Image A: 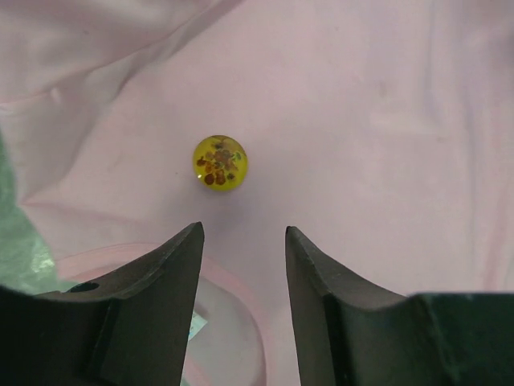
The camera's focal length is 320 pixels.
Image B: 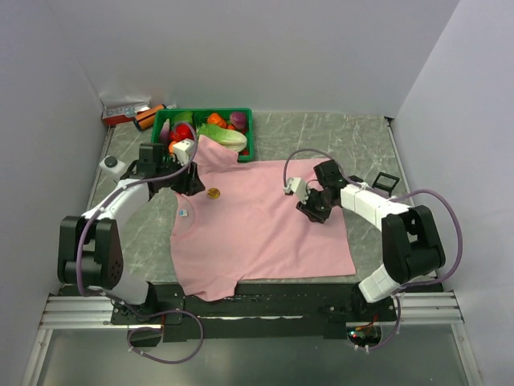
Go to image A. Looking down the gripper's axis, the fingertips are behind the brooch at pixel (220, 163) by 8.7 cm.
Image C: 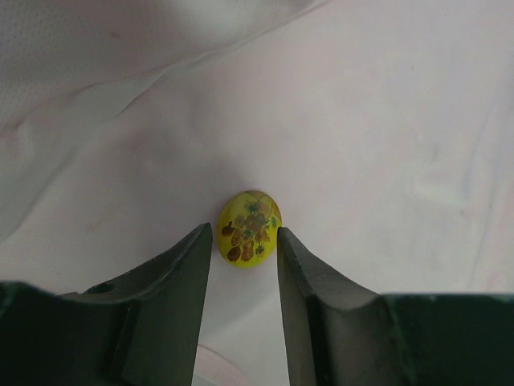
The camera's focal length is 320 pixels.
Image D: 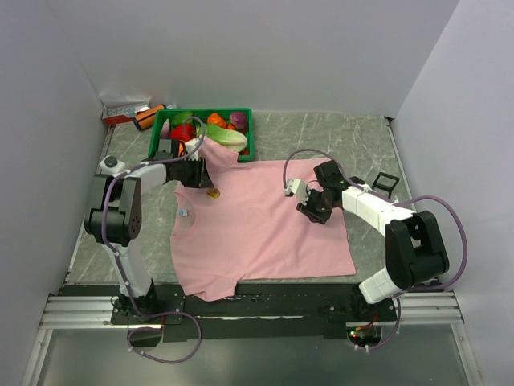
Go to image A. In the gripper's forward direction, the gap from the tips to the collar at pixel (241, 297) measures 1.5 cm.
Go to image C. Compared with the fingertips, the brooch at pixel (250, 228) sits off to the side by 0.3 cm right.
